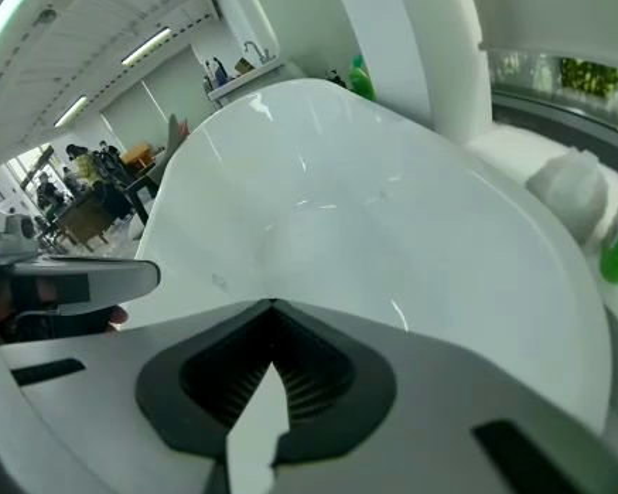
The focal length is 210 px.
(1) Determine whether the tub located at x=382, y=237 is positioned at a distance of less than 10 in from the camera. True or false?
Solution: False.
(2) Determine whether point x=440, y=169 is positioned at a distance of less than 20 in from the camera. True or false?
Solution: True.
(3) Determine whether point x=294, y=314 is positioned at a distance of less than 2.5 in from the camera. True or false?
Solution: False.
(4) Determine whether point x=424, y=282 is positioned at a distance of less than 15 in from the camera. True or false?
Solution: False.
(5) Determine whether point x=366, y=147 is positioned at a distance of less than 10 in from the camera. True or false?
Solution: False.
